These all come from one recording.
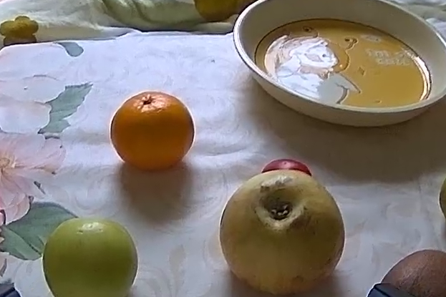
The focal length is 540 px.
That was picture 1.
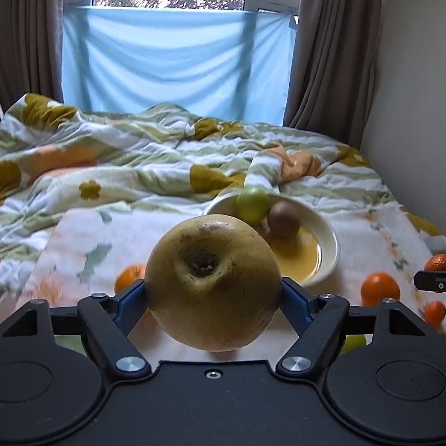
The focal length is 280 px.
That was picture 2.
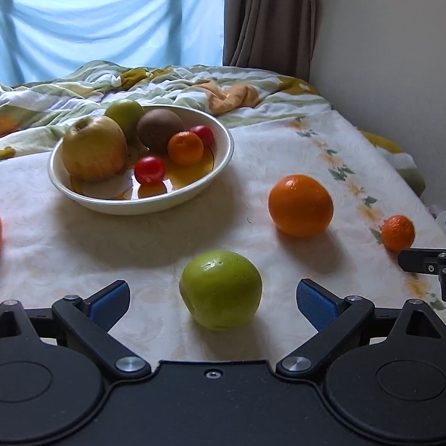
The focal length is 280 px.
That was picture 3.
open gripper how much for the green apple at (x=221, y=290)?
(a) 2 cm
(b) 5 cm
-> b
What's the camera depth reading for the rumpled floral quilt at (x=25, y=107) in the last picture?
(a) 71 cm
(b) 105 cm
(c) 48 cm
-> a
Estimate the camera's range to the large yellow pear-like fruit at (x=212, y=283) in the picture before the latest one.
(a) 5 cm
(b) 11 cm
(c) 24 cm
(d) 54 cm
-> b
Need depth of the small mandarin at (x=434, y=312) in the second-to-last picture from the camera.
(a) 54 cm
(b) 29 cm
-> b
